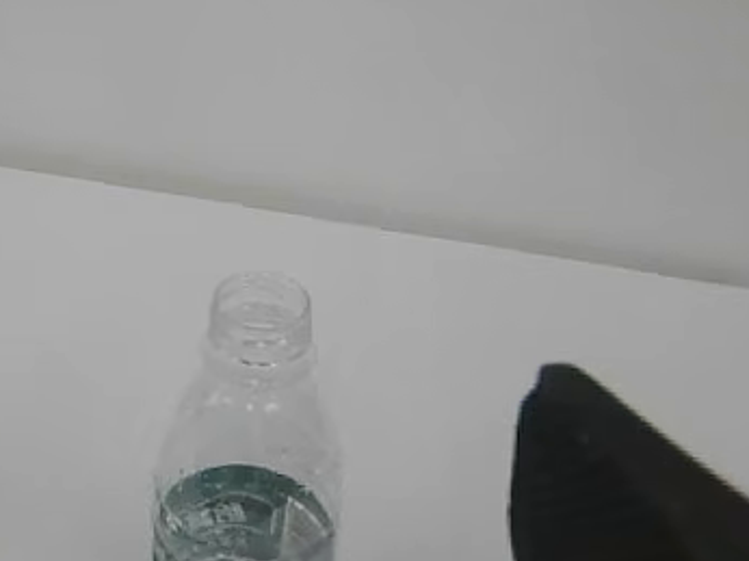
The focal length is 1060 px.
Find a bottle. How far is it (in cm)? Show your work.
Pixel: (250, 464)
Edge pixels: (153, 505), (335, 510)
Apparent span = √((335 − 153)² + (510 − 505)²) = 182 px
Actual span ≈ 5.7 cm
Depth = focal length × actual span ÷ apparent span = 1060 × 5.7 ÷ 182 = 33.2 cm
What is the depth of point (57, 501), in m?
0.454
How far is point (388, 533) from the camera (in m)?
0.450
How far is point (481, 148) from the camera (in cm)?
60.8
